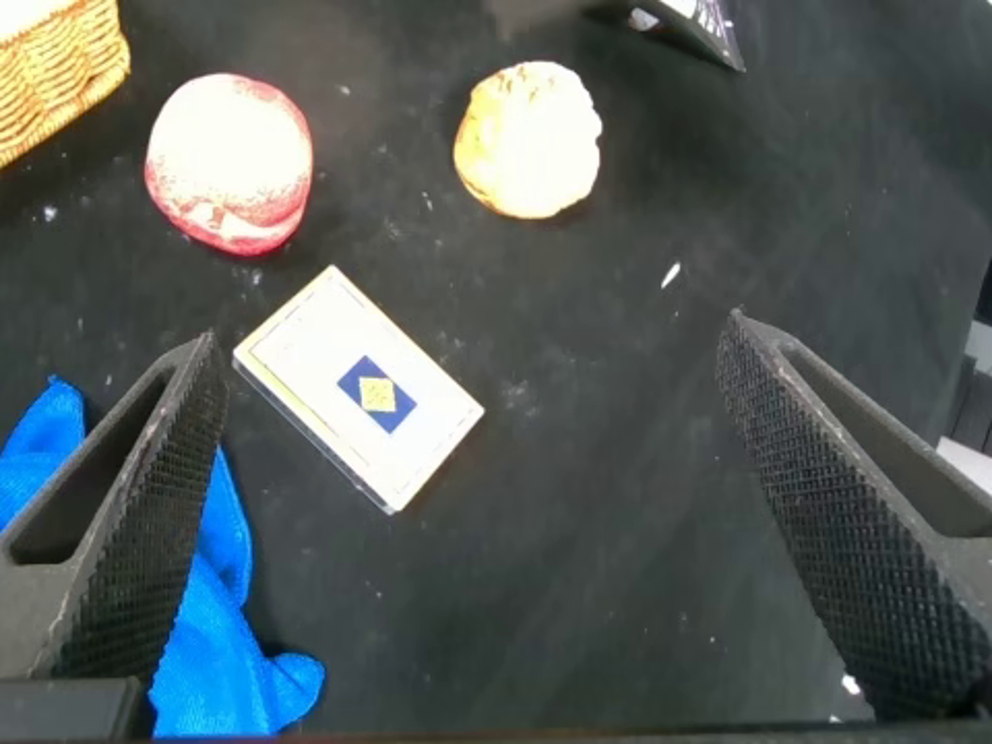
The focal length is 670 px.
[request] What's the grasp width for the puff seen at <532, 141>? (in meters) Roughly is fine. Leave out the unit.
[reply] 0.07
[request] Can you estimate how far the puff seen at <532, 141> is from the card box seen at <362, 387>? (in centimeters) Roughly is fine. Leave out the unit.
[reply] 15
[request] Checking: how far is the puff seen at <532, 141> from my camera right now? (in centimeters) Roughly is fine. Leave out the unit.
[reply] 33
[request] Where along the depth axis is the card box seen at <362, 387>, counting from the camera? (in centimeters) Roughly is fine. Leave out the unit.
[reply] 29
